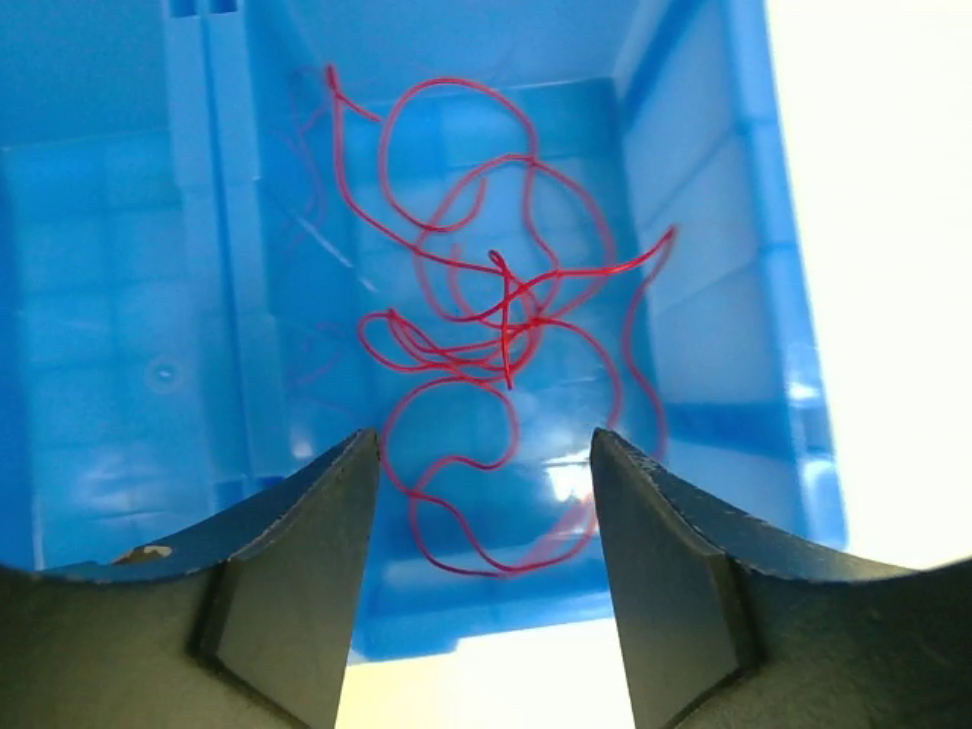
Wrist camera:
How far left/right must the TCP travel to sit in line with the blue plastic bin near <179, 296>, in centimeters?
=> 13.5 centimeters left
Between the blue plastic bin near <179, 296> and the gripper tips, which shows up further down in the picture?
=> the gripper tips
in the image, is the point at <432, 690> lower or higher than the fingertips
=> lower
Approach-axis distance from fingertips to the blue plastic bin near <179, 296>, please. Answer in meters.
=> 0.110 meters
